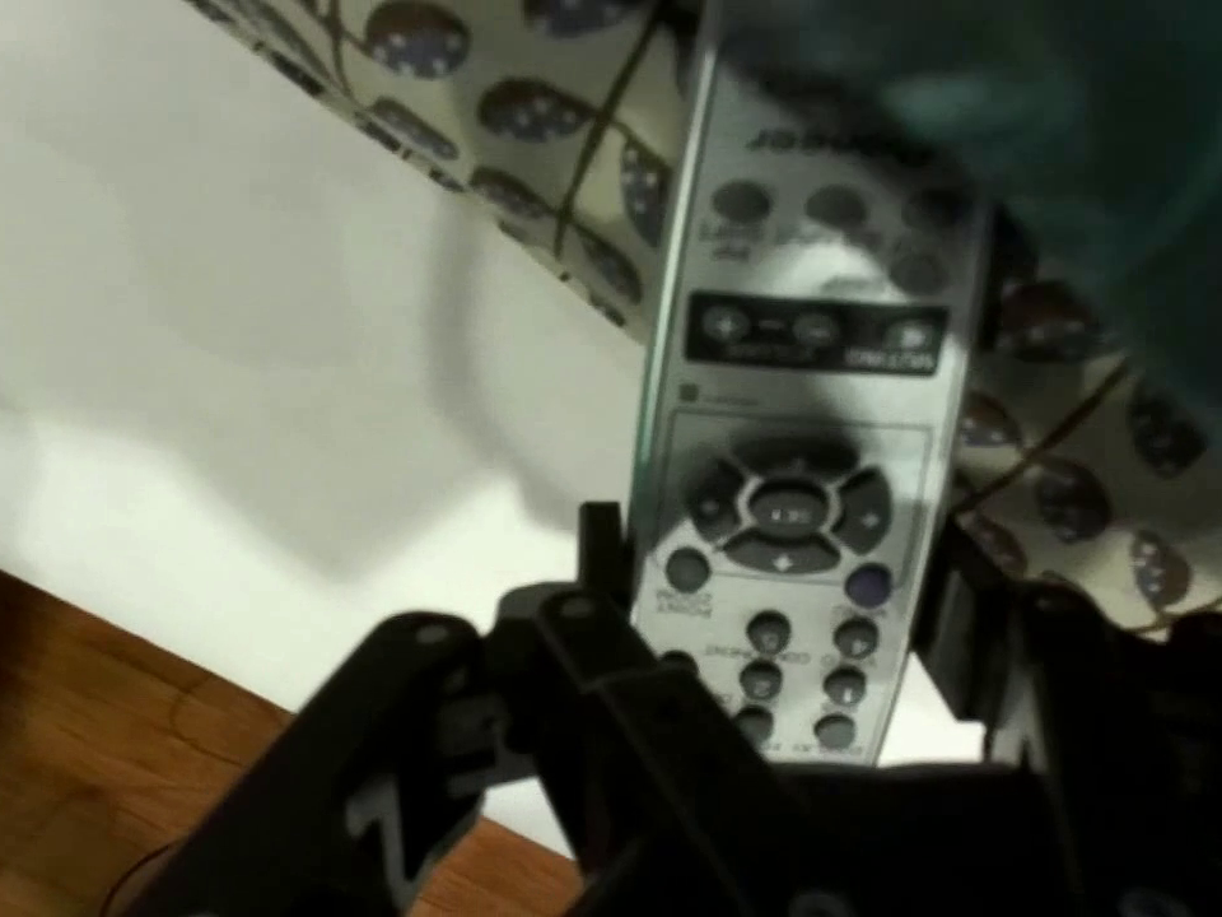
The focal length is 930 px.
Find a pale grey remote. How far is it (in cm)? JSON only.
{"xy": [806, 381], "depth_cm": 13.3}
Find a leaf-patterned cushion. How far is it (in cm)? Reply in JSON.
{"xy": [1099, 497], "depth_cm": 14.7}
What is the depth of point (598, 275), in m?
0.184
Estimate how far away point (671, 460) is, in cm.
13.8
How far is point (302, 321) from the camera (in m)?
0.287
